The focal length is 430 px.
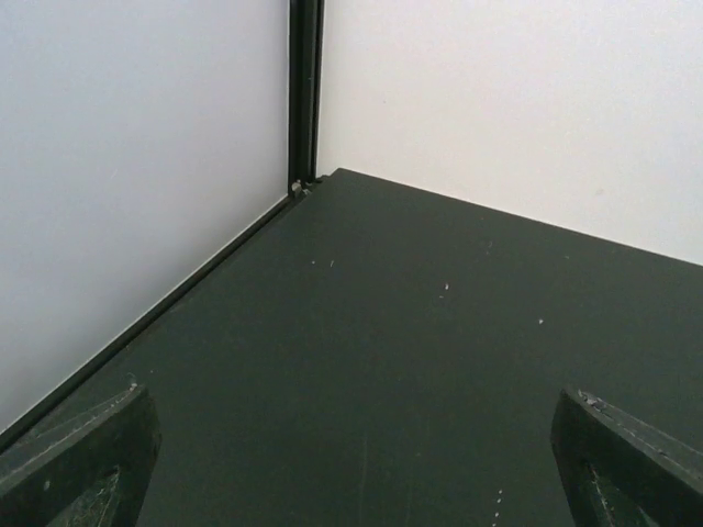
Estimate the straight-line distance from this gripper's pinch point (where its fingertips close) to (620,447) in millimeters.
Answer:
50

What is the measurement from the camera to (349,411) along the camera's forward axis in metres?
0.283

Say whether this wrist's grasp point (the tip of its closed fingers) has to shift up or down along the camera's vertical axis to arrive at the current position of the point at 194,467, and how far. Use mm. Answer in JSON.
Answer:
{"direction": "down", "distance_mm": 81}

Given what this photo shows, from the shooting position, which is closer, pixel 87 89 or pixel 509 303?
pixel 87 89

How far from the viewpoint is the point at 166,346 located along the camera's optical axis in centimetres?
31.2

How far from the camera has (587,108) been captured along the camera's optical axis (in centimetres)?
43.7

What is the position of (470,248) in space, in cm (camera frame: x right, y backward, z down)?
(12.3, -45.4, -1.8)

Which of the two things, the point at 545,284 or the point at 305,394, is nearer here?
the point at 305,394

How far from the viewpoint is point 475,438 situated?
27.5cm

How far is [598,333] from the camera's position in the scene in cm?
36.6

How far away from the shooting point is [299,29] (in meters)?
0.481

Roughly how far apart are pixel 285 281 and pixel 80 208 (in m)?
0.164

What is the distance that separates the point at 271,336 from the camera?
329mm

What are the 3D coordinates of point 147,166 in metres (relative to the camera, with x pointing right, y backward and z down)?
(-0.169, -0.352, -0.082)

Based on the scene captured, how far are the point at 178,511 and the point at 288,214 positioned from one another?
313mm

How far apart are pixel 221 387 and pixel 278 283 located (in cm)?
11.5

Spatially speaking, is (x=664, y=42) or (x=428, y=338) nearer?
(x=428, y=338)

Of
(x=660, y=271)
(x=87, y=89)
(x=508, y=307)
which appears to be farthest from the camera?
(x=660, y=271)

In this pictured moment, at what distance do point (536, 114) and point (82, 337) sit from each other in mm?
482

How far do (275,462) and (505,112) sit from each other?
416mm

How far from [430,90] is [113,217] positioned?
353 millimetres

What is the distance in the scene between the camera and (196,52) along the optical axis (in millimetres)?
360

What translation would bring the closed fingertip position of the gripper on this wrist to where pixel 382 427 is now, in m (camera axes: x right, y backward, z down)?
(0.018, -0.180, 0.070)

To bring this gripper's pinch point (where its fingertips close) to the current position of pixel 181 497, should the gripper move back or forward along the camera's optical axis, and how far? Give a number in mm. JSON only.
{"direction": "forward", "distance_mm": 134}

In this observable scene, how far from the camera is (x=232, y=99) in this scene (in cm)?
42.6

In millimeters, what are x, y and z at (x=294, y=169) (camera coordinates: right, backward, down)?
(-79, -585, -131)

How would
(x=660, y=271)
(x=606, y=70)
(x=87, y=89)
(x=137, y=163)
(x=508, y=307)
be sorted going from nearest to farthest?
(x=87, y=89) → (x=137, y=163) → (x=508, y=307) → (x=606, y=70) → (x=660, y=271)
